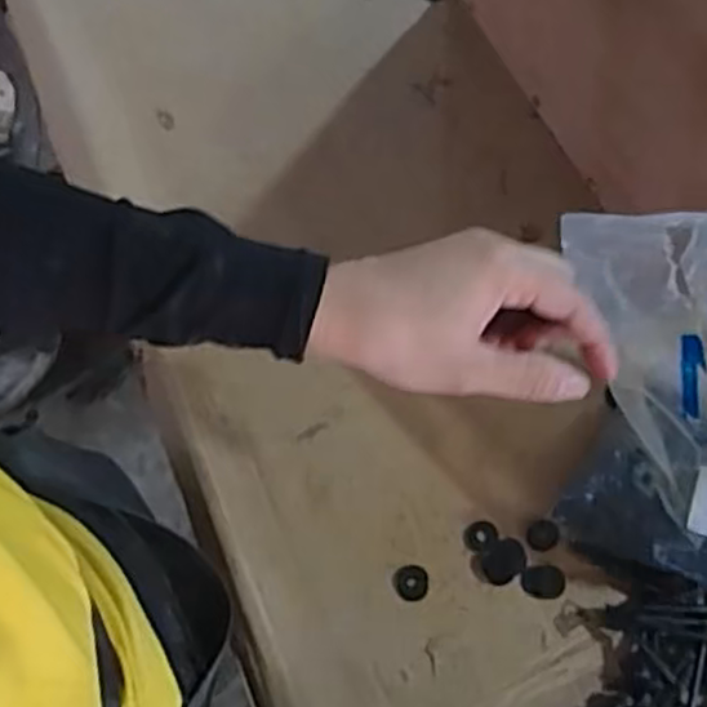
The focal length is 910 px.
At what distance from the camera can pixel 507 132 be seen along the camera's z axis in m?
0.658

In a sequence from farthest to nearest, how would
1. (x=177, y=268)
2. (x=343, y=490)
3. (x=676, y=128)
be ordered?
(x=343, y=490) → (x=676, y=128) → (x=177, y=268)

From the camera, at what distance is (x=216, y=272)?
383 mm

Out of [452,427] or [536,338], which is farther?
[452,427]

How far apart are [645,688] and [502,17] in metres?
0.450

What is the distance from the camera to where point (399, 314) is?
0.385 metres

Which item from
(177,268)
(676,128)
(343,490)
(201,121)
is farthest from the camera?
(201,121)

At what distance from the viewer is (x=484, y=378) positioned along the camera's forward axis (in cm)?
39.8

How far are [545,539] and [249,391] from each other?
0.210 m

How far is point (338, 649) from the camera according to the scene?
21.00 inches

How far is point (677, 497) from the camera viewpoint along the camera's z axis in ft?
1.616

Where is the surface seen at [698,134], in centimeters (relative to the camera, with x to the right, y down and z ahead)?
(18.7, -11.8, 48.1)

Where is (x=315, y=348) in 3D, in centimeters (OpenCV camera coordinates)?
(-1.6, -0.2, 39.3)

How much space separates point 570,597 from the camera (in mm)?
541

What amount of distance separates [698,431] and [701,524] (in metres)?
0.053

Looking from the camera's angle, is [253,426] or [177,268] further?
[253,426]

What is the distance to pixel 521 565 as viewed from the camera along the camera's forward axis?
1.806ft

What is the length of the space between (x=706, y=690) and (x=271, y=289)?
35.7 centimetres

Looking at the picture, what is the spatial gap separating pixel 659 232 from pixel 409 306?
0.549 feet

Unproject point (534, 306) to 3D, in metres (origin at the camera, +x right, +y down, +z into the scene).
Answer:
(0.083, -0.021, 0.408)

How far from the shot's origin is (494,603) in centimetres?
54.2

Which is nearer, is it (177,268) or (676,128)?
(177,268)

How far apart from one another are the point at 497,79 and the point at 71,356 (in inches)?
41.00
